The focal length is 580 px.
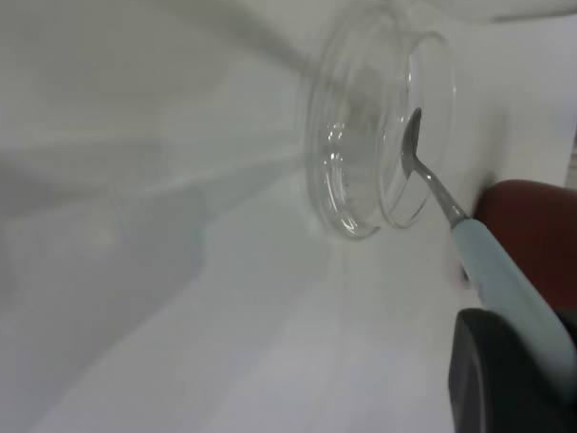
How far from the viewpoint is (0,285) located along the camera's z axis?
0.12 m

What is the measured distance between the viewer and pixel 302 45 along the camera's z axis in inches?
7.41

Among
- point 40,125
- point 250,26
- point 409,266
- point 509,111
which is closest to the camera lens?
point 40,125

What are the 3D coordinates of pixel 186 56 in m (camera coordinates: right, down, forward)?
(-0.025, -0.040, 0.146)

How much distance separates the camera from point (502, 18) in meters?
0.38

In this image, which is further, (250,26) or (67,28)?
(250,26)

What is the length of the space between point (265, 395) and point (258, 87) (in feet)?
0.37

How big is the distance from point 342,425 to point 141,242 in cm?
18.1

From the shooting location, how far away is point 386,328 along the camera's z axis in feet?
1.02

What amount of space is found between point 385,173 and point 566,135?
2.145 ft

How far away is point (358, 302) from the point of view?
0.894 ft

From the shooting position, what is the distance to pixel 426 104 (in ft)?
0.96

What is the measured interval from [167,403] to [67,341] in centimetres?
4.5

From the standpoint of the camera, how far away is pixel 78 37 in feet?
0.39

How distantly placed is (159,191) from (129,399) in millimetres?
55

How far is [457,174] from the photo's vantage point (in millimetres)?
368

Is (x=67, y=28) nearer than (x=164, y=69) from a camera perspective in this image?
Yes

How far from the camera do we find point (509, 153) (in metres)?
0.49

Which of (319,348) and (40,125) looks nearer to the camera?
(40,125)

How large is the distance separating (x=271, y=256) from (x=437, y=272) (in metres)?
0.20

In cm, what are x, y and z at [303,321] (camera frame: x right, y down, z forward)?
(0.6, 4.1, 22.8)

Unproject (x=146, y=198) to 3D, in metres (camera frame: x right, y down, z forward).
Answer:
(-0.035, -0.004, 0.144)

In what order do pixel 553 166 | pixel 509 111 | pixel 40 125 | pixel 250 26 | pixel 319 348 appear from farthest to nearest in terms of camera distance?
1. pixel 553 166
2. pixel 509 111
3. pixel 319 348
4. pixel 250 26
5. pixel 40 125
